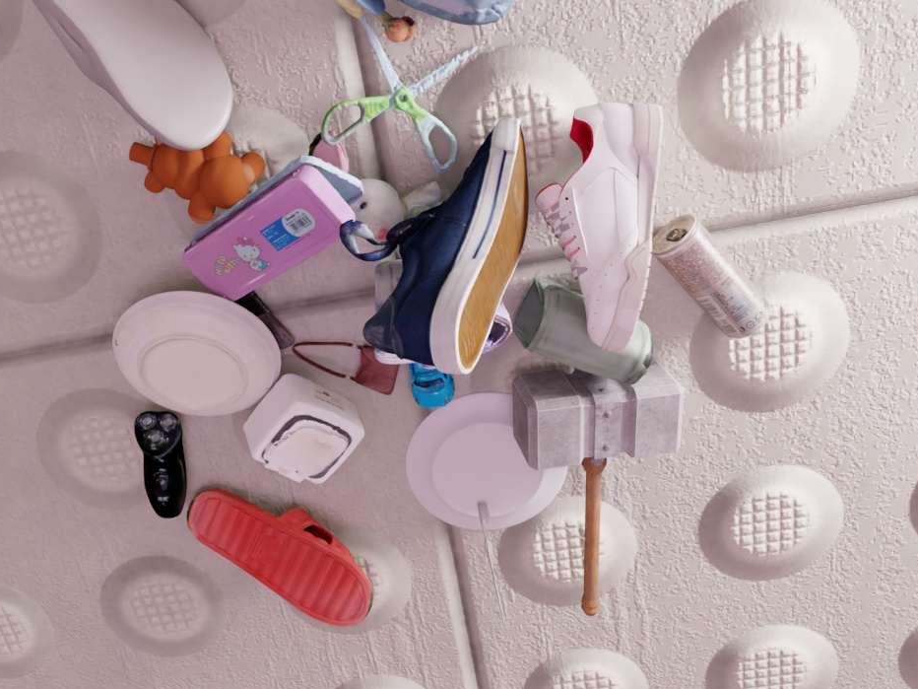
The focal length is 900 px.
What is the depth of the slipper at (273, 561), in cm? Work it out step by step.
Opposite edges: (199, 492), (369, 610)
Physical size across the view: about 24.9 cm
Size in the image = sqrt((369 - 199)^2 + (610 - 492)^2) = 207 px
Distance from the camera = focal length * physical size / size in the image = 900 * 24.9 / 207 = 108.3 cm
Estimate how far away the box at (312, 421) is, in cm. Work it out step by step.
Opposite edges: (261, 400), (344, 462)
Physical size across the view: about 11.4 cm
Size in the image = sqrt((344 - 261)^2 + (462 - 400)^2) = 104 px
Distance from the camera = focal length * physical size / size in the image = 900 * 11.4 / 104 = 98.7 cm
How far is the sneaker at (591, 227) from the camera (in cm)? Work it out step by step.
Opposite edges: (620, 102), (599, 347)
Physical size across the view: about 23.3 cm
Size in the image = sqrt((620 - 599)^2 + (347 - 102)^2) = 246 px
Distance from the camera = focal length * physical size / size in the image = 900 * 23.3 / 246 = 85.2 cm
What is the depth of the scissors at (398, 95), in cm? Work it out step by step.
Opposite edges: (322, 118), (457, 151)
Physical size across the view: about 13.3 cm
Size in the image = sqrt((457 - 322)^2 + (151 - 118)^2) = 139 px
Distance from the camera = focal length * physical size / size in the image = 900 * 13.3 / 139 = 86.1 cm
